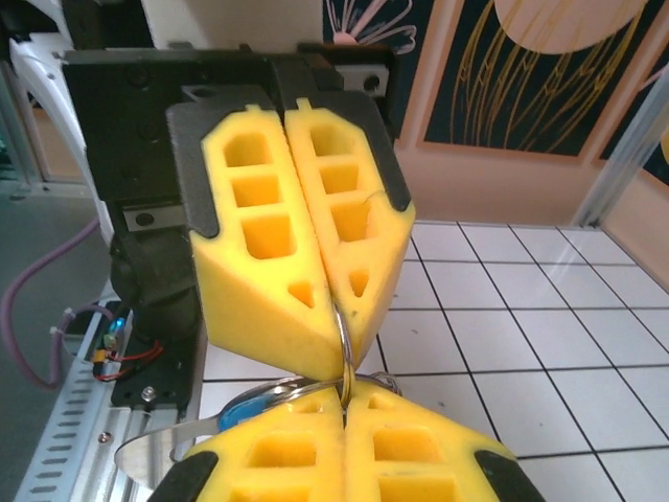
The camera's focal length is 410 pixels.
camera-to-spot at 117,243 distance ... 350 mm
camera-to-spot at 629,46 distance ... 644 mm
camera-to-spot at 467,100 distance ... 668 mm
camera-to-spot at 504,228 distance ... 736 mm
